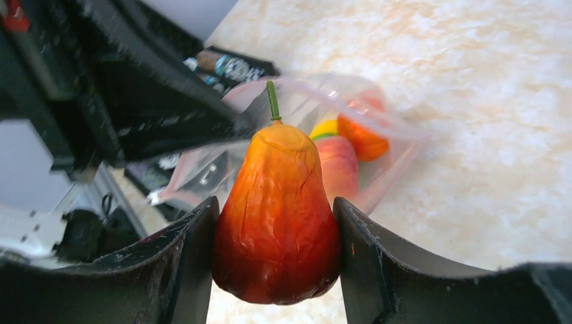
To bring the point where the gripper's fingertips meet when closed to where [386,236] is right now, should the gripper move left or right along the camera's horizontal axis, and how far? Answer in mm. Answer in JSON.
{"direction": "right", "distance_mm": 37}

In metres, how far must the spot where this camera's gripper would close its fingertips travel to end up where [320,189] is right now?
0.034

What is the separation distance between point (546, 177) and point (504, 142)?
5.8cm

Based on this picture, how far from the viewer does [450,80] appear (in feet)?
1.365

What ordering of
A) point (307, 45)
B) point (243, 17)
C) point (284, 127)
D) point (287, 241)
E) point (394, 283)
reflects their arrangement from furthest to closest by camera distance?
point (243, 17)
point (307, 45)
point (284, 127)
point (287, 241)
point (394, 283)

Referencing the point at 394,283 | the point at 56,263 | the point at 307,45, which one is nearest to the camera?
the point at 394,283

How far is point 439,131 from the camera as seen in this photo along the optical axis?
1.302 feet

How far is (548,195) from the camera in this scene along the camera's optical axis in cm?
31.9

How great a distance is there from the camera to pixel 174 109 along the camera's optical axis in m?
0.163

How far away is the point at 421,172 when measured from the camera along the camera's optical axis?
0.388 m

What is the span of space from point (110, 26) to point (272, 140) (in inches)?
3.31

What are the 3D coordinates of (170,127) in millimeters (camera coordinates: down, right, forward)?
(-22, -68, 170)

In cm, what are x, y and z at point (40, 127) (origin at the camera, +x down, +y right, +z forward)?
(-1.6, -11.1, 13.1)

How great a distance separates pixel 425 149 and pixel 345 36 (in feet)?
0.878

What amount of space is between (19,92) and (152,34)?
65 mm

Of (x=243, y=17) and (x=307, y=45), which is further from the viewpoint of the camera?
(x=243, y=17)

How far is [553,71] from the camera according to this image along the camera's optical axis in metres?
0.362

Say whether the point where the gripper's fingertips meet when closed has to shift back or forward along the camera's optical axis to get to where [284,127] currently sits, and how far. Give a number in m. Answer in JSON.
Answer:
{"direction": "back", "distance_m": 0.021}

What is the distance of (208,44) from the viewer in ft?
2.378

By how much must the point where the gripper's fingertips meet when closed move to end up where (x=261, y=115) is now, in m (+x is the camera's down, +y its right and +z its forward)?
(-0.052, -0.012, 0.039)

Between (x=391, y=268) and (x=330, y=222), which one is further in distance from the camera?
(x=330, y=222)

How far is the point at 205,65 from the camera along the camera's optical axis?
0.591 meters

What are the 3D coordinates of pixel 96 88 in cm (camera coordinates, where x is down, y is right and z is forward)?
(-3.5, -8.9, 13.5)

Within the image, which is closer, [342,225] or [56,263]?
[342,225]

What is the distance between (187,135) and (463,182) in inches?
13.31

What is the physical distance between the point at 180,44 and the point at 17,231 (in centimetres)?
44.4

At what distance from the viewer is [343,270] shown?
0.387 feet
